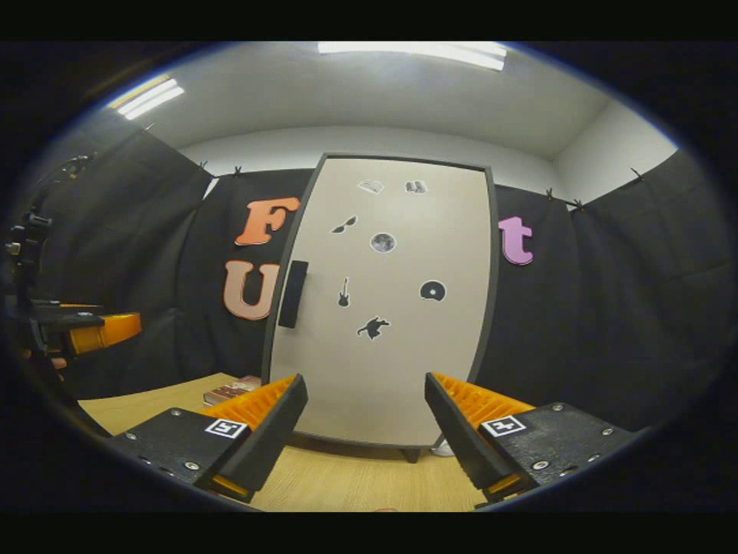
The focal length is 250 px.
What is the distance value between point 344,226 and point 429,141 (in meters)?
1.807

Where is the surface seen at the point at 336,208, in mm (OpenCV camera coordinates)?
(-57, -136, 413)

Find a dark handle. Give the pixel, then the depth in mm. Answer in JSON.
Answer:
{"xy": [293, 293], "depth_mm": 370}

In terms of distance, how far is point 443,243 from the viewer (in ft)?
1.250

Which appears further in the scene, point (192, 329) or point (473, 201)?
point (192, 329)

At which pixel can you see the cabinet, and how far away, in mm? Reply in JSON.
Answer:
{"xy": [381, 308], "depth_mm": 369}

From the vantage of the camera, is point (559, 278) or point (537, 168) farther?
point (537, 168)

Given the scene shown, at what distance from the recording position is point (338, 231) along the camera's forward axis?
0.402 meters

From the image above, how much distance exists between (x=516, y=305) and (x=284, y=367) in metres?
0.886

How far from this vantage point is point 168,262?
83.8cm

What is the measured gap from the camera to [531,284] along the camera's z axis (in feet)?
2.831

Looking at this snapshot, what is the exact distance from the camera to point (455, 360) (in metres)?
0.338

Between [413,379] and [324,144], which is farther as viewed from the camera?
[324,144]

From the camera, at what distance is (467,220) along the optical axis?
1.261 ft

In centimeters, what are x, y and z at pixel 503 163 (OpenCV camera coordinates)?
(114.4, -110.0, 164.3)

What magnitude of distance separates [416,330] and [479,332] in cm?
10.0

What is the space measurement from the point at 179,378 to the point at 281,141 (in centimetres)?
199.9

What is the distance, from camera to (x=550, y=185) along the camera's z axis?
5.248ft

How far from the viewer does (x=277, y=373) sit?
356mm
